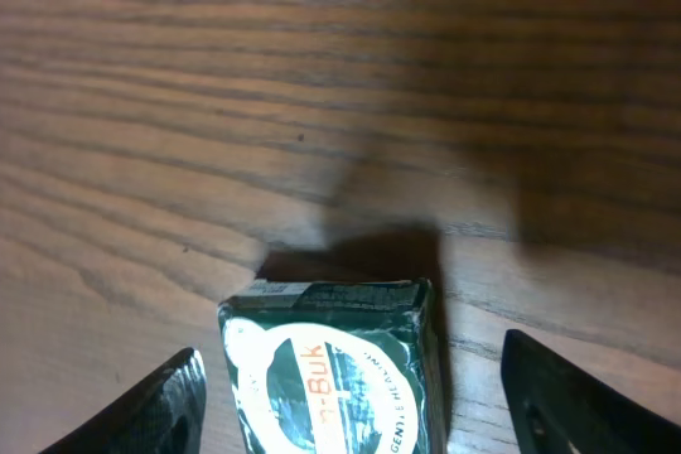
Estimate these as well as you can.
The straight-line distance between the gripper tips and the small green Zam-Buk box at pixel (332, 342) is 15 mm.
